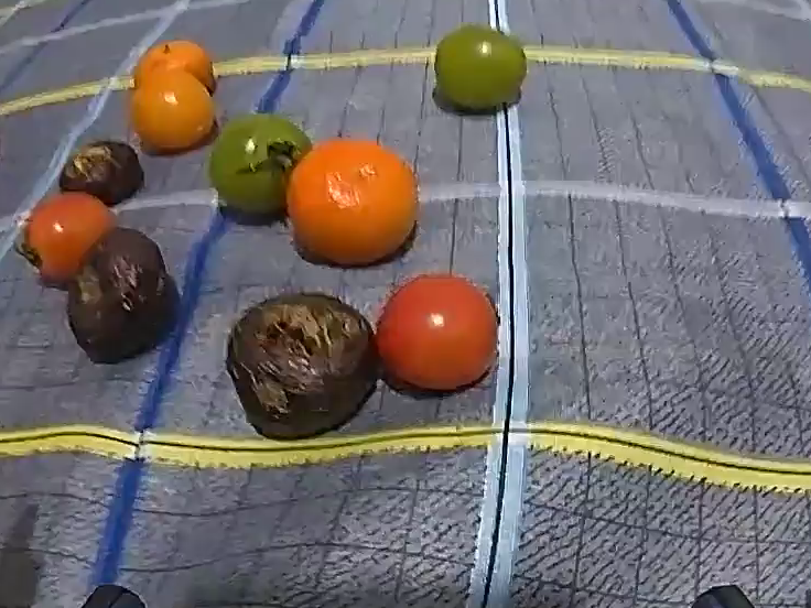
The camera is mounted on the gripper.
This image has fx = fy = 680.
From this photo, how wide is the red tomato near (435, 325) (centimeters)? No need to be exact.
Looks like 3 cm.
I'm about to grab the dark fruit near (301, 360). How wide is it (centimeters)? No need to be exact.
Around 4 cm, I'd say.
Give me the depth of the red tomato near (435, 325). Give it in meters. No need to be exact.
0.17 m or so.
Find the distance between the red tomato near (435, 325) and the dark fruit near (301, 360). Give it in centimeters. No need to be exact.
Roughly 3 cm in a straight line.
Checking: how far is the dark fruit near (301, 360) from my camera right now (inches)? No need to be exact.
I'd say 7 in.
